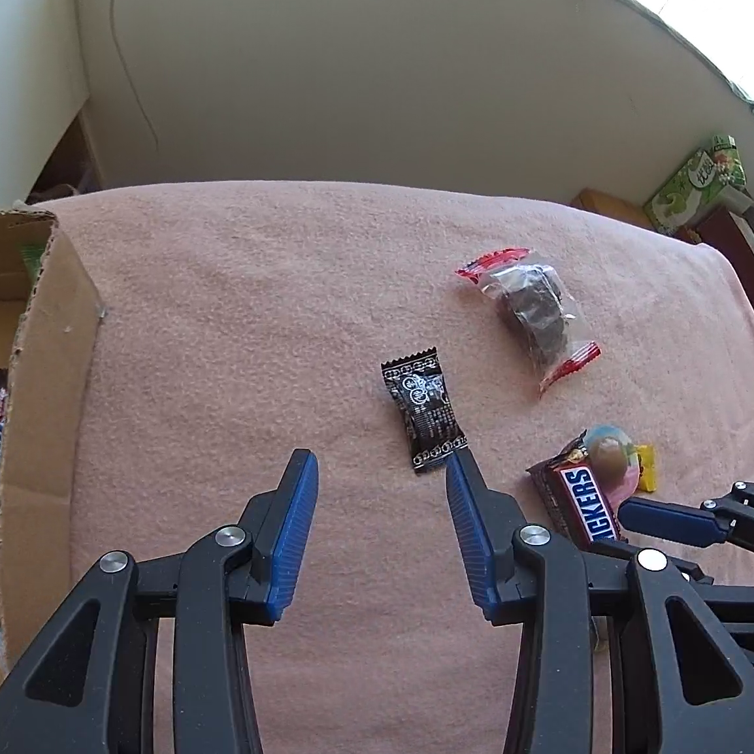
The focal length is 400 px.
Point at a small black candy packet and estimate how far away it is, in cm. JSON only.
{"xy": [413, 380], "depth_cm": 17.7}
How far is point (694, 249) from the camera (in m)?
0.326
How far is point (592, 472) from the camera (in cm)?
16.9
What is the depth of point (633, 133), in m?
0.594
